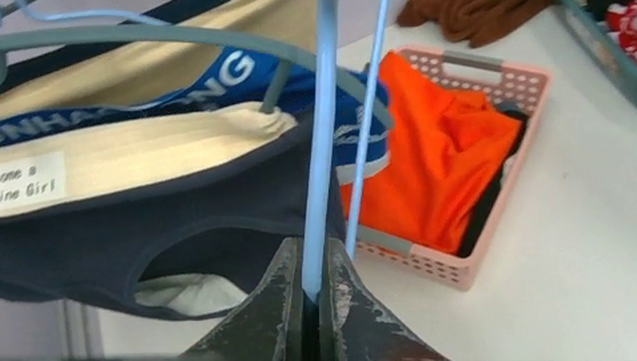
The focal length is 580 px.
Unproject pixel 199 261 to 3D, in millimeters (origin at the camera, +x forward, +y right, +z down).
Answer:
(420, -86, 58)

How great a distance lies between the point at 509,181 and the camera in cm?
61.9

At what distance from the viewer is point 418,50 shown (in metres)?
0.774

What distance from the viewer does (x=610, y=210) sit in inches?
25.92

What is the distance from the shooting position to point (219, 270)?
0.426 metres

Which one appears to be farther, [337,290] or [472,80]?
[472,80]

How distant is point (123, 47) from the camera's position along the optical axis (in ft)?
1.234

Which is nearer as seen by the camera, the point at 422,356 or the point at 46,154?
the point at 422,356

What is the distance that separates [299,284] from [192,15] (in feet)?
1.001

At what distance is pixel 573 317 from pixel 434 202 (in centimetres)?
18.5

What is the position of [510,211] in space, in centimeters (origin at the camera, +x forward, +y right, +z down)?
(68.8, 23.0, 3.7)

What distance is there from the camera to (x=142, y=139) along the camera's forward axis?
0.980 feet

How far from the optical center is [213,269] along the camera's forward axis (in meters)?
0.428

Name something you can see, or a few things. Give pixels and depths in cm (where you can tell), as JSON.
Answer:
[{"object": "light blue hanger", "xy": [331, 91]}, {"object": "white label", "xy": [12, 185], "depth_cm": 30.5}]

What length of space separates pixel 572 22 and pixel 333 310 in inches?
32.30

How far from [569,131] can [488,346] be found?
31.0cm

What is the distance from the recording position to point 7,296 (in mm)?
384
